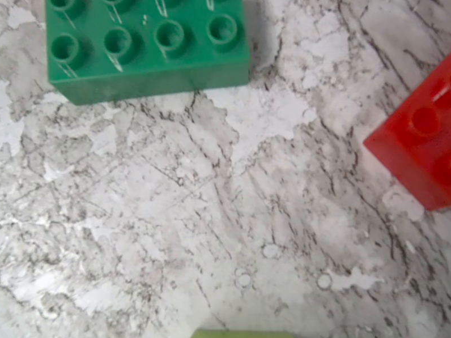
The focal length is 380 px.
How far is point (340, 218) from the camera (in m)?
0.12
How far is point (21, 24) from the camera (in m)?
0.13
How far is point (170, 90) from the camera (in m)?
0.12
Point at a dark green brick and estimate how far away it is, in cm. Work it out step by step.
Location: (144, 35)
Endpoints: (47, 46), (244, 22)
Size in the image = √((244 - 47)² + (46 - 22)²) = 198 px
Physical size ≈ 5.7 cm
Distance = focal length · physical size / size in the image = 380 · 5.7 / 198 = 10.9 cm
